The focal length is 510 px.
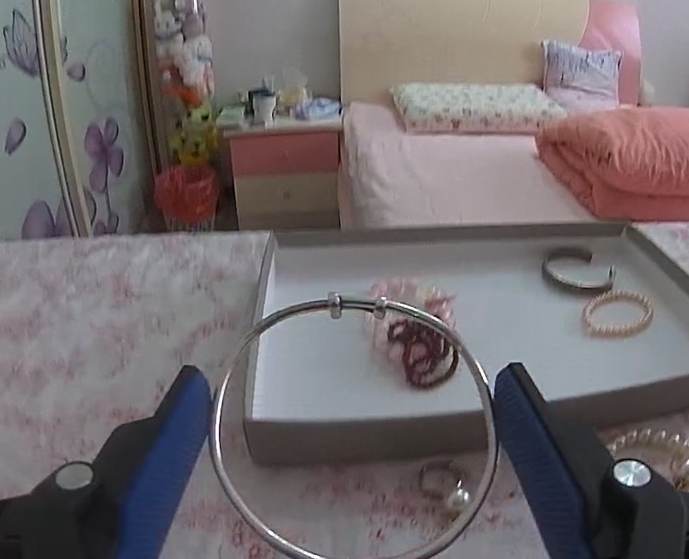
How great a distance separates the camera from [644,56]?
2120 millimetres

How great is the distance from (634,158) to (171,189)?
1.619m

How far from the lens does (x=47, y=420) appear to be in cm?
26.9

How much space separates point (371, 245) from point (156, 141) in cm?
213.6

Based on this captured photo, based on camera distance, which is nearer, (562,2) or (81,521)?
(81,521)

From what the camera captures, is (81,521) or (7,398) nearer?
(81,521)

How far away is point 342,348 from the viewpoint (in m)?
0.335

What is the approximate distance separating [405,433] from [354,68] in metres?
2.061

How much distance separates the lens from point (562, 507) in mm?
75

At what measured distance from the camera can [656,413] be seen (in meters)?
0.257

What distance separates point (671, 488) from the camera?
6.7 cm

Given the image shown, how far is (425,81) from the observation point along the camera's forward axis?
2.095m

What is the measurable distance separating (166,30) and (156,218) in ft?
2.768

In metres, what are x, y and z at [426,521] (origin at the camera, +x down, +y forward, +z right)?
(0.115, 0.221, 0.038)

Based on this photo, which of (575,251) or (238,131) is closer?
(575,251)

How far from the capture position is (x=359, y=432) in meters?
0.238

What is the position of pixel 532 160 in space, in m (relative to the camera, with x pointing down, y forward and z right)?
(-0.388, 1.570, 0.620)
